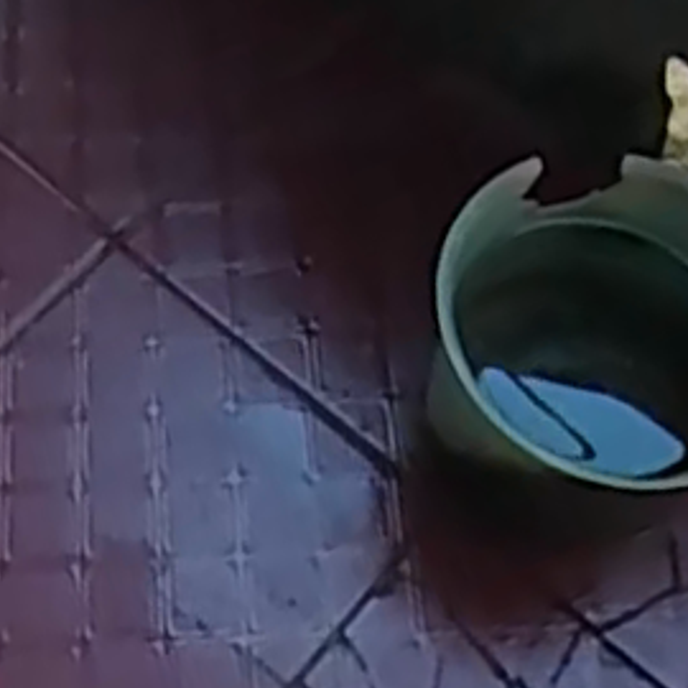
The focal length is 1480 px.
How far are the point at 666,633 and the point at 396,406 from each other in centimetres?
15.0

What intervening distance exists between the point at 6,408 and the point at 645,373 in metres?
0.29

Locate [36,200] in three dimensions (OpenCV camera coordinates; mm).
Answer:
(-149, -69, 705)

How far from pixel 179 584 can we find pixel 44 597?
2.27 inches

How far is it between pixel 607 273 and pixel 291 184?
0.19 meters

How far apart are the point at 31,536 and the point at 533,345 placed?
9.32 inches

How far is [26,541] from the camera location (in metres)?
0.64

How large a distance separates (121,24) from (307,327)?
20.6cm

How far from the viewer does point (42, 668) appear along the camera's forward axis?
62.2cm

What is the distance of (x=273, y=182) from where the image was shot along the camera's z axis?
0.77 metres

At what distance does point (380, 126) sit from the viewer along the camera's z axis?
801 mm

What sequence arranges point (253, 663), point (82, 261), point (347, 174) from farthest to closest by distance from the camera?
point (347, 174)
point (82, 261)
point (253, 663)

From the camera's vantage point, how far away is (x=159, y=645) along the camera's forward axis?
0.63 m

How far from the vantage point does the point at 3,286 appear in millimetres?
689

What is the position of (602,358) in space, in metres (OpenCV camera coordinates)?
(0.116, 0.006, 0.679)

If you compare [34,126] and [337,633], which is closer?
[337,633]

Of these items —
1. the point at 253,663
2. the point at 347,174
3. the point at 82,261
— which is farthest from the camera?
the point at 347,174

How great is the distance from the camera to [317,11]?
2.687 feet

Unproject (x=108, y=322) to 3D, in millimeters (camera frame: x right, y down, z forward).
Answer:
(-110, -10, 686)

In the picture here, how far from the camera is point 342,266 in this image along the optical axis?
741 mm

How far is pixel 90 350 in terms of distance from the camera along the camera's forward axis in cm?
67.9

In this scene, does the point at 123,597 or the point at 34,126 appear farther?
the point at 34,126
